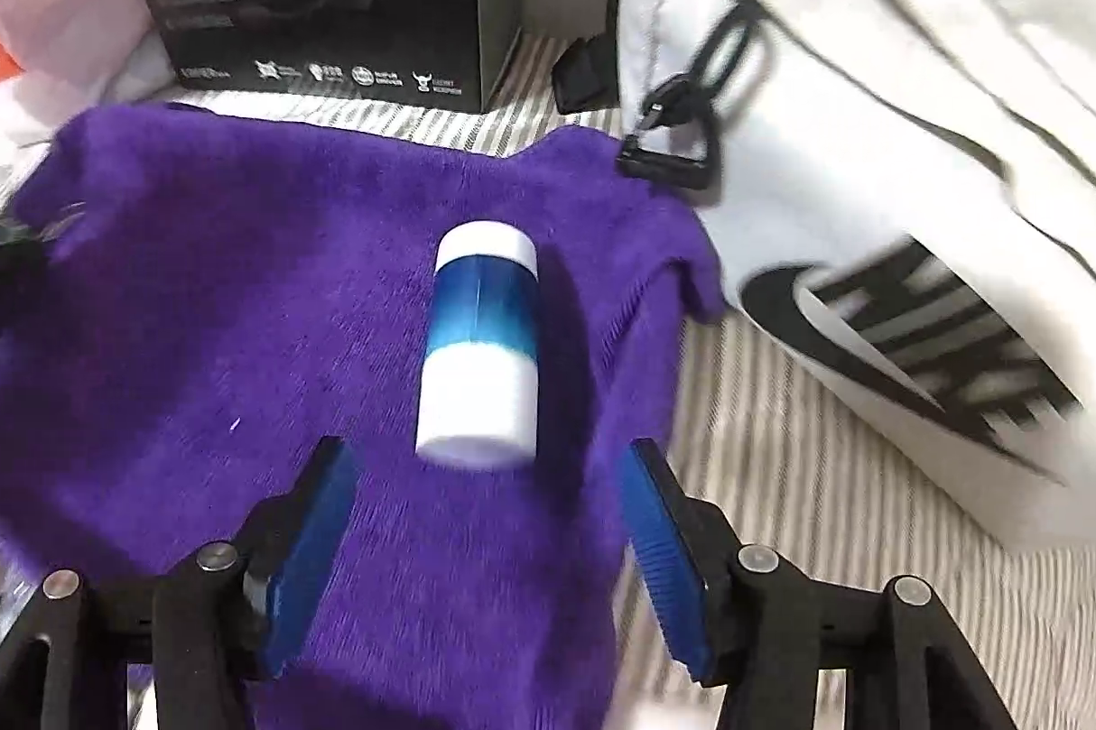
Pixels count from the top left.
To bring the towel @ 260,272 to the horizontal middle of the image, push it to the right.
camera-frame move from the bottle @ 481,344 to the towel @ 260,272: 94mm left, 26mm up and 59mm forward
